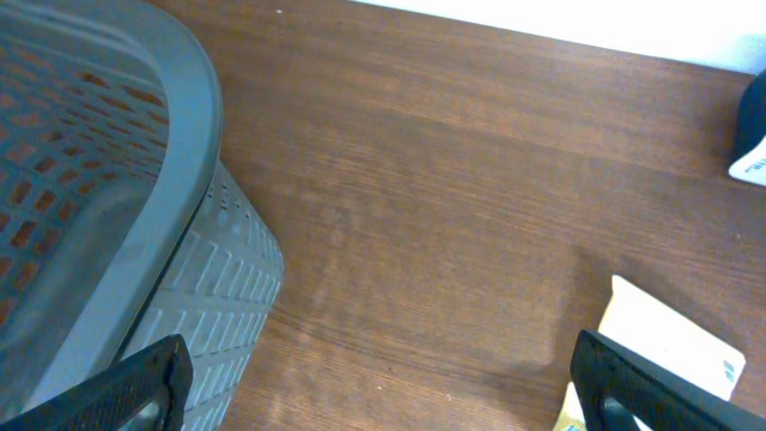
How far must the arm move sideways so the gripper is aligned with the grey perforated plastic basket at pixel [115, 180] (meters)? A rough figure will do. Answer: 0.29 m to the left.
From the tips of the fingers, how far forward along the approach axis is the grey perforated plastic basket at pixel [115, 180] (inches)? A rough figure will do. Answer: 12 in.
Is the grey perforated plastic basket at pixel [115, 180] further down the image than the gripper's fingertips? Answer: No.
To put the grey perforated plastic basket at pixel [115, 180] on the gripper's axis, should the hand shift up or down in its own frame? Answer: Down.
